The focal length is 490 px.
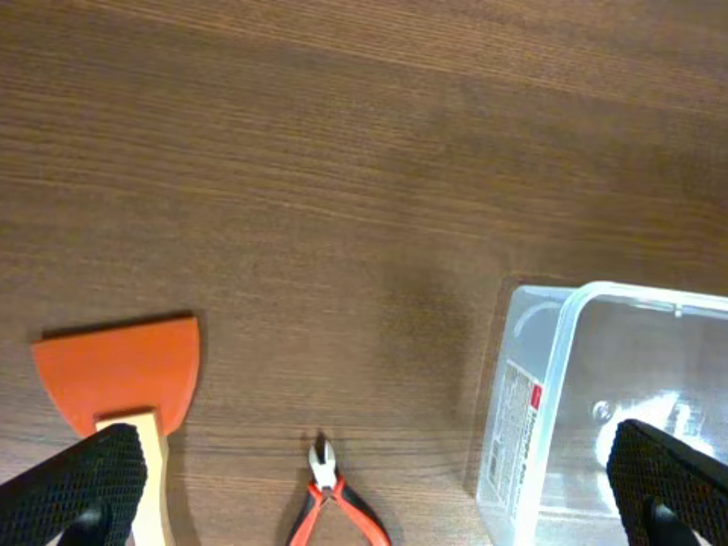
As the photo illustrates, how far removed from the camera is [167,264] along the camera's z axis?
0.31 m

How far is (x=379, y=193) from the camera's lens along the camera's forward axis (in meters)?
0.32

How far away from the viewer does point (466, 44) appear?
0.32m

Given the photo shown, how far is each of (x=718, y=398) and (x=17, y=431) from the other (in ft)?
1.59

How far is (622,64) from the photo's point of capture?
0.33 meters

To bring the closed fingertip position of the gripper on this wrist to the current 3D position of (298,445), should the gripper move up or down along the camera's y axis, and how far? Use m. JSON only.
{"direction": "down", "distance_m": 0.081}

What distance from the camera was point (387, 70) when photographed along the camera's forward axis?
318mm

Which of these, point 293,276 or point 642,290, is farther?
point 293,276

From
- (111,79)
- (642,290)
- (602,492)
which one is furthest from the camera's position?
(602,492)

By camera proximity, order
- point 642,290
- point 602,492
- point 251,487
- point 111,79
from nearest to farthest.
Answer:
1. point 642,290
2. point 111,79
3. point 251,487
4. point 602,492

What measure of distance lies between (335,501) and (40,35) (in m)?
0.34

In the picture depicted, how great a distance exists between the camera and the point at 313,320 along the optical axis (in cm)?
32.5

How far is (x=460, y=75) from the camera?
1.058ft

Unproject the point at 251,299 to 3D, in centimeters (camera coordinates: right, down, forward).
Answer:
(-7.2, 1.7, 32.0)

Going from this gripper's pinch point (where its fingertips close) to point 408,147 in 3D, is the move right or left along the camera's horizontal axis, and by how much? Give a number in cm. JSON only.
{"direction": "right", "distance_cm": 2.7}

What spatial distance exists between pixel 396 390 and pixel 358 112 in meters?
0.18

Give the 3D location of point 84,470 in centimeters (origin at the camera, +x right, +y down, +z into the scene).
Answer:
(-4.4, 3.1, 7.8)

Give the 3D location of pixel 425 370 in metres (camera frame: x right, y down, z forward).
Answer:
(0.042, 0.067, 0.334)

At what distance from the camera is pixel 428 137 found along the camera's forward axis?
32.4 centimetres

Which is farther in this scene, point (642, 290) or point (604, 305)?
point (604, 305)

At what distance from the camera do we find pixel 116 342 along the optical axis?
30.9 centimetres

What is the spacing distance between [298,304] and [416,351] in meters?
0.09

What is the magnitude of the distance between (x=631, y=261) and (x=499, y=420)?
0.489 ft

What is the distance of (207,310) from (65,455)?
24.5cm

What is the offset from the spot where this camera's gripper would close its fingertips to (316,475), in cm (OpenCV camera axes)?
(-3.3, 9.8, 22.7)

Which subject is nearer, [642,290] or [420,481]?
[642,290]

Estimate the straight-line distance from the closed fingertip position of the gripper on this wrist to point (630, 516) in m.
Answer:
0.05
